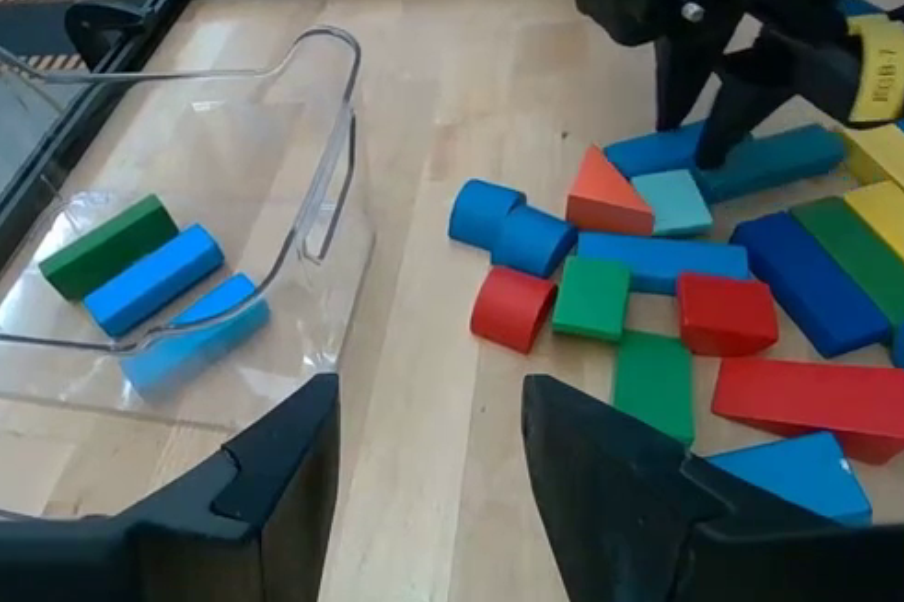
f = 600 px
the short blue block at pixel <133, 295>, width
Reply in plain English.
To grasp the short blue block at pixel <133, 295>, the gripper must open about 27mm.

Can you estimate how long the short blue block at pixel <133, 295> is? Reply in plain English.
The longest side of the short blue block at pixel <133, 295> is approximately 74mm.

For this image, determine the depth of the long green block at pixel <104, 253>. Reply in plain English.
From where the picture was taken, the long green block at pixel <104, 253> is about 331mm away.

How long would a straight line from the short blue block at pixel <133, 295> to the long green block at pixel <104, 253> be? Reply in plain English.
The actual distance between the short blue block at pixel <133, 295> and the long green block at pixel <104, 253> is close to 39mm.

